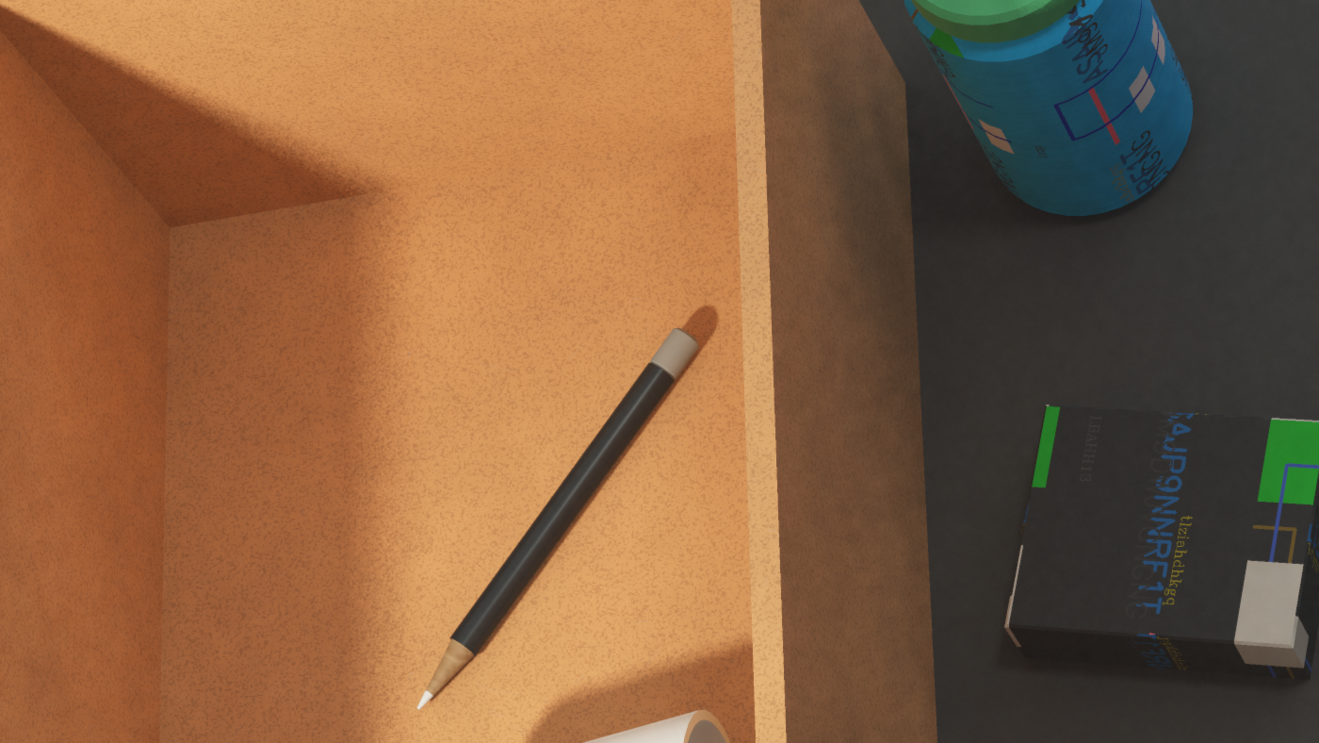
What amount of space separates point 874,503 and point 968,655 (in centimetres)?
6.9

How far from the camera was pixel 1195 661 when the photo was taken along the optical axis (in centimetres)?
159.8

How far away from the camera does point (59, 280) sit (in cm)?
168.0

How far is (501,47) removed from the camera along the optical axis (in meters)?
1.681

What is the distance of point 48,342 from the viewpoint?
1663 mm

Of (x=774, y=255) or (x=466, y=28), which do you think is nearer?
(x=774, y=255)

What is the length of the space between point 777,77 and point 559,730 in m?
0.230

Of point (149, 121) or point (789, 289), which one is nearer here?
point (789, 289)

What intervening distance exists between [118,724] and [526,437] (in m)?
0.158

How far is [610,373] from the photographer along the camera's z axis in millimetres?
1708

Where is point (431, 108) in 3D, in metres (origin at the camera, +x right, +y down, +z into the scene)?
(-0.073, -0.083, 1.715)

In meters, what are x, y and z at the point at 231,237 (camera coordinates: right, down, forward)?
(-0.141, -0.044, 1.774)

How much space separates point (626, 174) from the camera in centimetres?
173.7

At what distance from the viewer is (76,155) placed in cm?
171.1

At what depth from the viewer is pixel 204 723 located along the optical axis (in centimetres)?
169.9

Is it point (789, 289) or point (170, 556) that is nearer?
point (789, 289)

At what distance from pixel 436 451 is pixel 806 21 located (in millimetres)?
206

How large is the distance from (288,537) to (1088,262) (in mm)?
270

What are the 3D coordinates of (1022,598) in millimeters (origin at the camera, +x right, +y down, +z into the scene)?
(108, 67, 1605)

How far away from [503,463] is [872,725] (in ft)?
0.680

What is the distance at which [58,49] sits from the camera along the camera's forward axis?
5.497 feet
